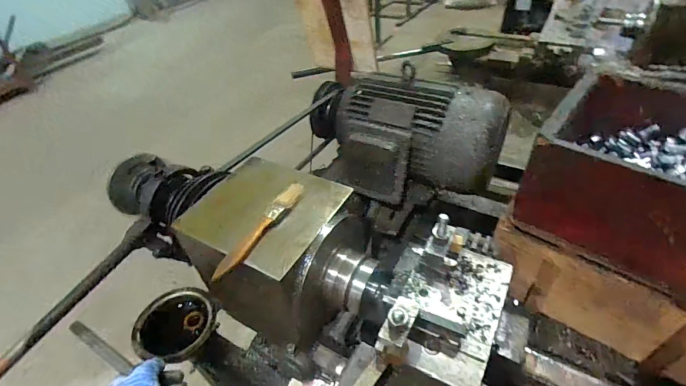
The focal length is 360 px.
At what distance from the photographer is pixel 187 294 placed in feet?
2.12

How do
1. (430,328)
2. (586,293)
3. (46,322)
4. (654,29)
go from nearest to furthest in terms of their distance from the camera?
(430,328), (46,322), (586,293), (654,29)

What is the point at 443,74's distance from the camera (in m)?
1.29

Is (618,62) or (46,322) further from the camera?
(618,62)

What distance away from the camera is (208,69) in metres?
1.72

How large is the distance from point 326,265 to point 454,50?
0.98 metres

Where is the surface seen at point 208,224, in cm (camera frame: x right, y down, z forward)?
(-16.0, 3.8, 42.9)

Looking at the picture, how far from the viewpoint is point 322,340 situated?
49.6cm

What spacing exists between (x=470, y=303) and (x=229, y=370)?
1.416 feet

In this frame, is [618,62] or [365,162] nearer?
[365,162]

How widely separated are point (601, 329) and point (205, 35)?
1843 millimetres

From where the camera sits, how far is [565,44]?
954 mm

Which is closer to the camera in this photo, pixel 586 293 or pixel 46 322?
pixel 46 322

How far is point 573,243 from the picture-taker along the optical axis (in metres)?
0.50

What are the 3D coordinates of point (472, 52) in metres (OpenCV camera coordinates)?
(0.413, -0.451, 1.150)

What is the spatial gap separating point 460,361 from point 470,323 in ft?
0.15

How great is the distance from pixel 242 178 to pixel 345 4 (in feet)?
1.79

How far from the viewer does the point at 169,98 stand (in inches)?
63.45

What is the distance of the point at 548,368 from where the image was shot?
0.44 metres

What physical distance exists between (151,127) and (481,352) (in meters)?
1.60

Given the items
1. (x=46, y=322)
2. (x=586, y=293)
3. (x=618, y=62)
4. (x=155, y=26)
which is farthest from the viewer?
(x=155, y=26)

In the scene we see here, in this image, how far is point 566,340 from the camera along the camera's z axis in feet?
1.92

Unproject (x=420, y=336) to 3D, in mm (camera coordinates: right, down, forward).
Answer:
(88, 161, 405)
